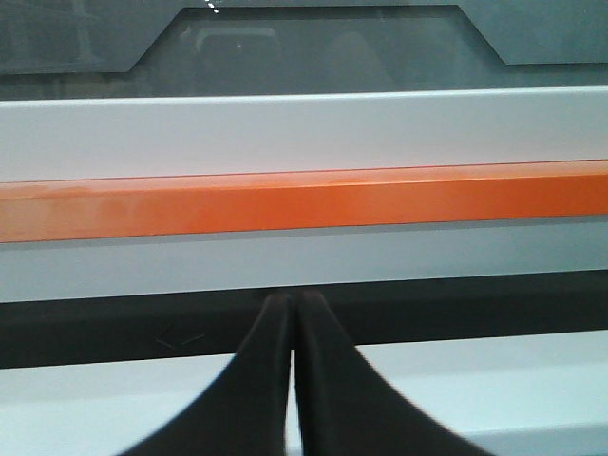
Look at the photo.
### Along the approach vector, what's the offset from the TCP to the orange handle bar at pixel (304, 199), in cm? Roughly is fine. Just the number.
10

